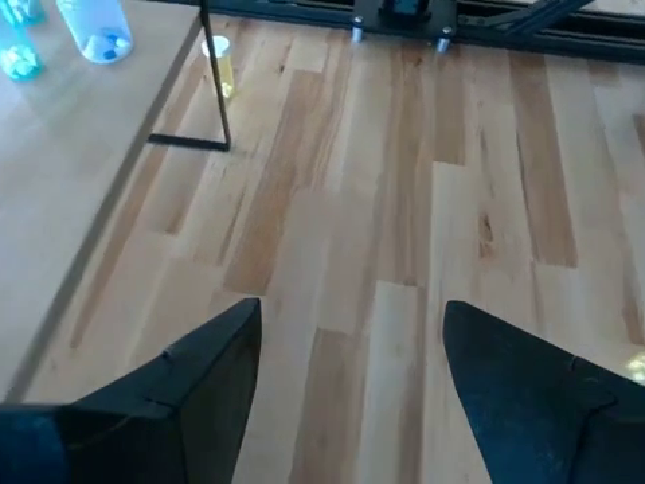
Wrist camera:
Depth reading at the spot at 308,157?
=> approx. 44.2 cm
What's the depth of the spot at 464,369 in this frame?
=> approx. 9.5 cm
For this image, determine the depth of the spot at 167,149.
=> approx. 44.3 cm
